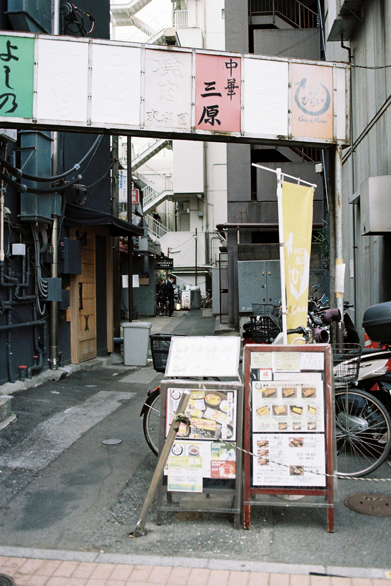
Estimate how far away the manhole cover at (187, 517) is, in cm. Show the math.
Opposite edges: (173, 516), (200, 516)
Physical size ≈ 23.0 cm
Size in the image = 200 - 173 = 27 px
Focal length ≈ 490 px
Distance from the camera = focal length × physical size / size in the image = 490 × 23.0 / 27 = 417.4 cm
